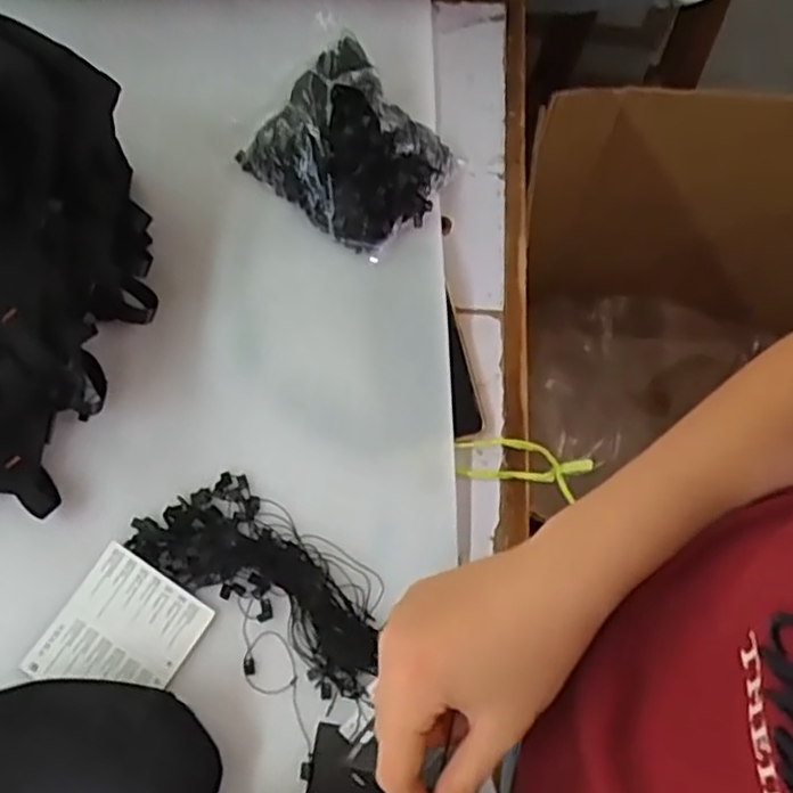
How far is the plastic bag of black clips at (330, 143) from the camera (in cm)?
61.1
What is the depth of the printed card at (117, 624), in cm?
51.1
